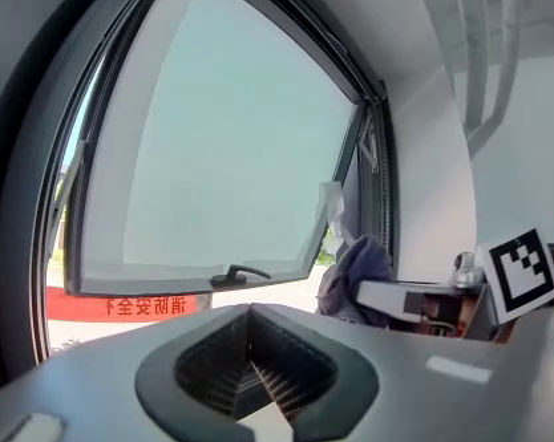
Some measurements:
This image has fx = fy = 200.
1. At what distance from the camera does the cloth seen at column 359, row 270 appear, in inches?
7.7 in.
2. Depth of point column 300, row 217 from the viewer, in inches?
29.0 in.
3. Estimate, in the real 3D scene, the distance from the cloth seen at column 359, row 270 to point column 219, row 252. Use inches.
16.7 in.
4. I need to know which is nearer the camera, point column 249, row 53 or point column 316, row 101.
Point column 249, row 53.
